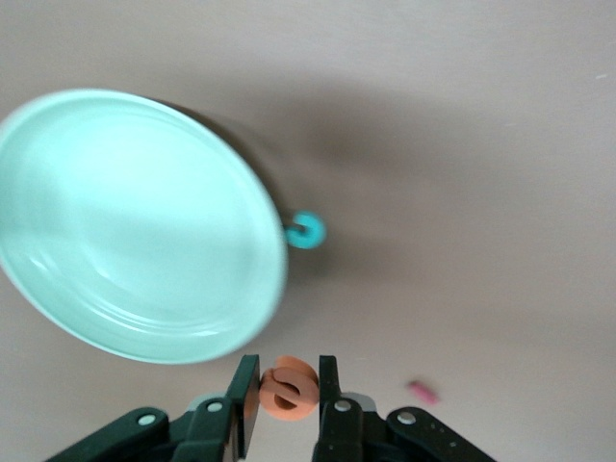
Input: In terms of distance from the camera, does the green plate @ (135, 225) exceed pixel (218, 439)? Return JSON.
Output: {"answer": true}
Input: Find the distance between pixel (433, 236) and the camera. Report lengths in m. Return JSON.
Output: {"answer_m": 0.251}
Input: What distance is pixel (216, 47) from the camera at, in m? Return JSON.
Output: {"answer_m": 0.211}
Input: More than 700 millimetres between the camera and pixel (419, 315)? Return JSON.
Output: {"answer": false}
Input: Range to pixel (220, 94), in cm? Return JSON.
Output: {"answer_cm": 22.2}
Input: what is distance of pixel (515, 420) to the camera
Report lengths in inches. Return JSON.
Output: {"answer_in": 12.6}
